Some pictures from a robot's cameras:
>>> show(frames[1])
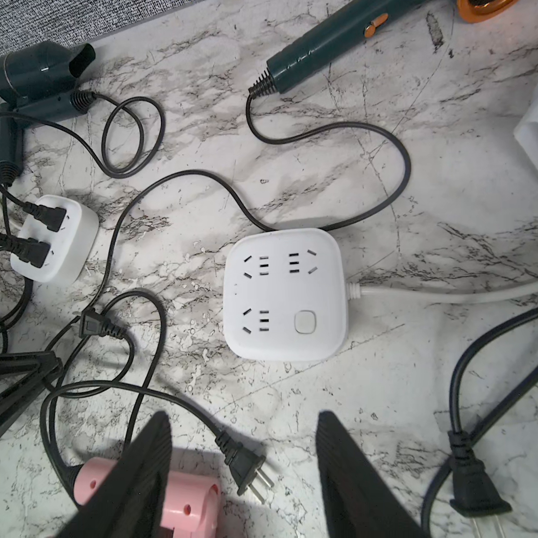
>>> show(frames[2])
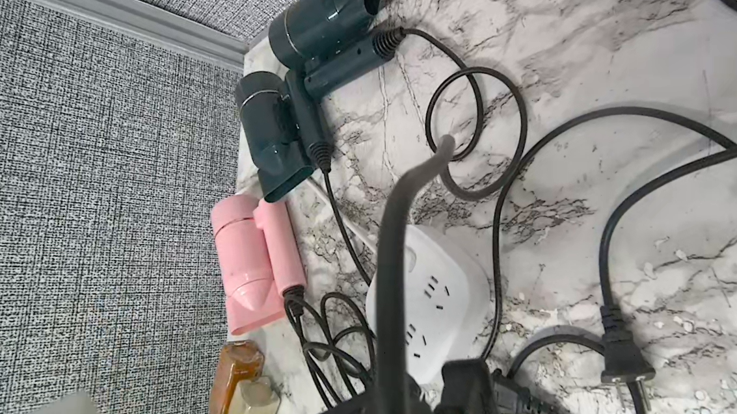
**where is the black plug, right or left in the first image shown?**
Left

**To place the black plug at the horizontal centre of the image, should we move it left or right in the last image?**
Left

